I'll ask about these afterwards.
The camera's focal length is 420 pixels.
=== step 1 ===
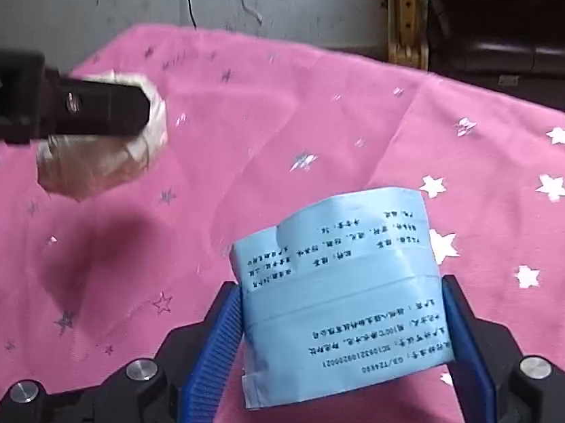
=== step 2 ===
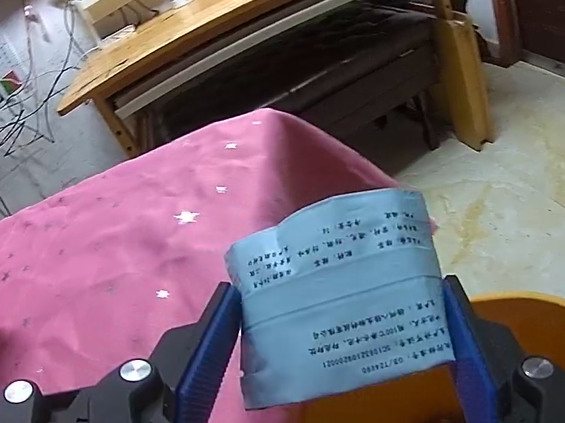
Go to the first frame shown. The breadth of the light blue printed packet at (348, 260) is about 52 mm.
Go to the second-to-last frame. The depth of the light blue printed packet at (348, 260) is 101 mm.
